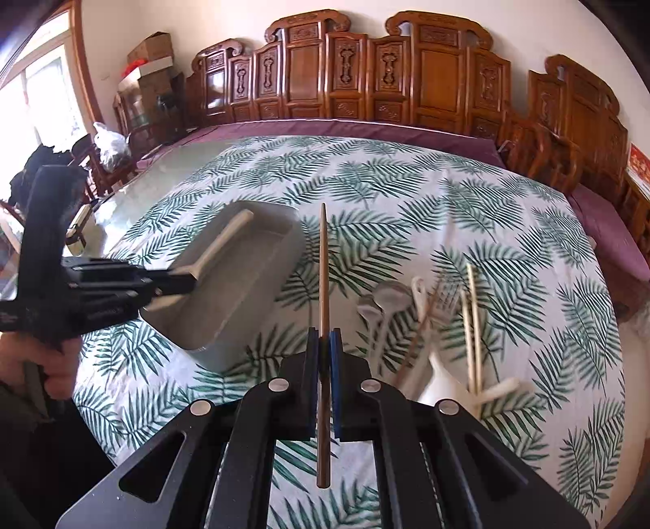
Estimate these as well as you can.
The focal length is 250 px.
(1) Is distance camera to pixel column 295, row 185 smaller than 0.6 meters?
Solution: Yes
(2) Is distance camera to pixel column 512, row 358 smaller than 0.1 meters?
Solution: No
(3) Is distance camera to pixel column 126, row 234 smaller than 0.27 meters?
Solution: No
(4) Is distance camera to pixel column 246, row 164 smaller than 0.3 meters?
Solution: No
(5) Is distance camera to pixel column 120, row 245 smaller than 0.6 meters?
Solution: Yes
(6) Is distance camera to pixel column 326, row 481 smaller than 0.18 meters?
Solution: Yes
